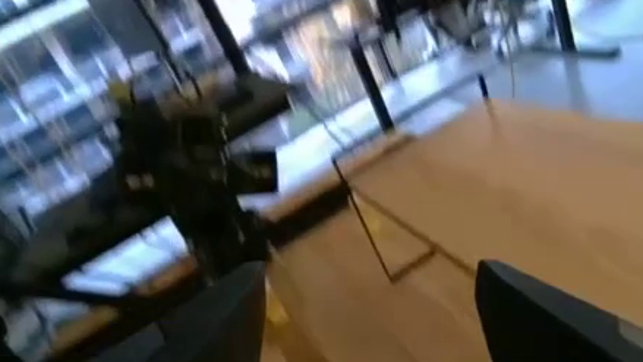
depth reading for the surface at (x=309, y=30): 343.8 centimetres.
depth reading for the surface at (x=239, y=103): 114.9 centimetres.
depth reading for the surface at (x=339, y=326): 54.9 centimetres.
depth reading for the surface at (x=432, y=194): 42.5 centimetres.
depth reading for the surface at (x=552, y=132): 43.1 centimetres.
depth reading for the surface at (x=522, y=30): 364.7 centimetres.
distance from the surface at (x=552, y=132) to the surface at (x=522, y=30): 366.0 centimetres.
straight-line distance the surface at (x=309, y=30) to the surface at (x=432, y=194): 321.0 centimetres.
